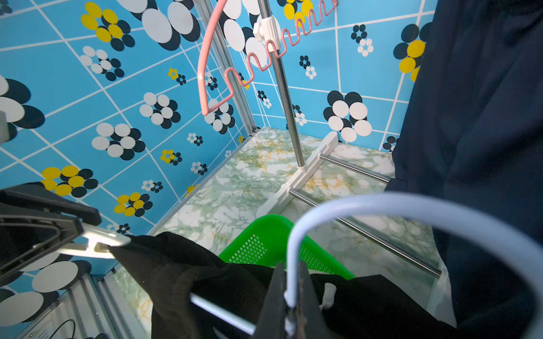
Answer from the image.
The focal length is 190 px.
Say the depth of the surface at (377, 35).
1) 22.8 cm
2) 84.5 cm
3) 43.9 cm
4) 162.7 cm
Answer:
3) 43.9 cm
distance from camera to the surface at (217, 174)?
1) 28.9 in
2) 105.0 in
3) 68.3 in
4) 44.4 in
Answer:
1) 28.9 in
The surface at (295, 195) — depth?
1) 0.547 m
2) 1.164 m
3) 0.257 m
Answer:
1) 0.547 m
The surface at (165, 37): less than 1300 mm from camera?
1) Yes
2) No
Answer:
1) Yes
